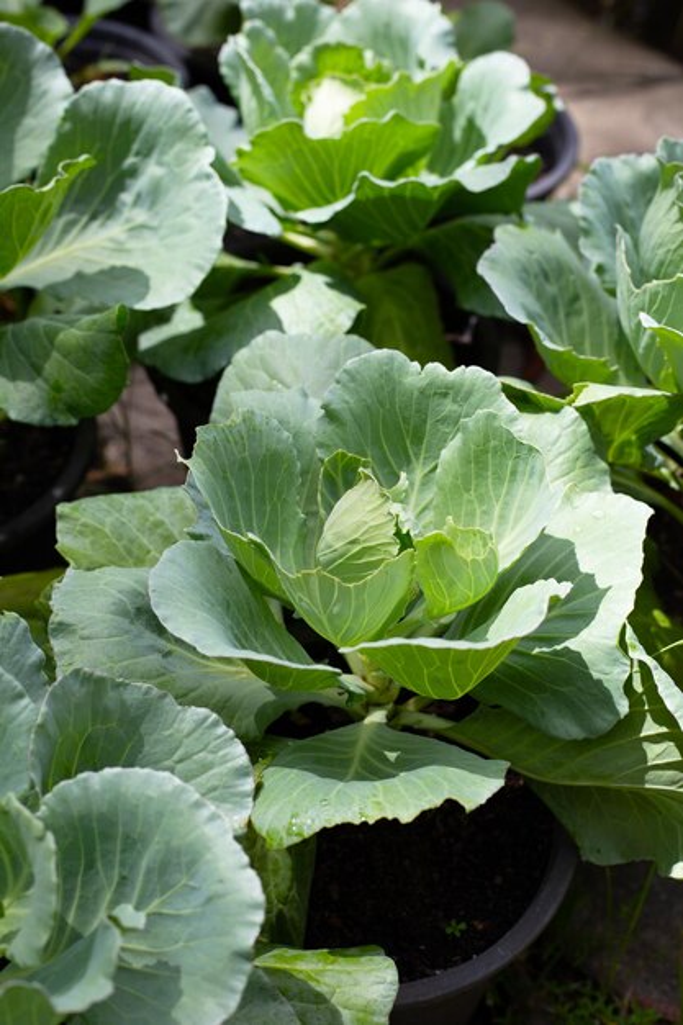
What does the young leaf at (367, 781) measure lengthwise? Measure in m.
Approximately 0.2 m.
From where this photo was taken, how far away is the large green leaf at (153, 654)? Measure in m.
Approximately 1.5 m.
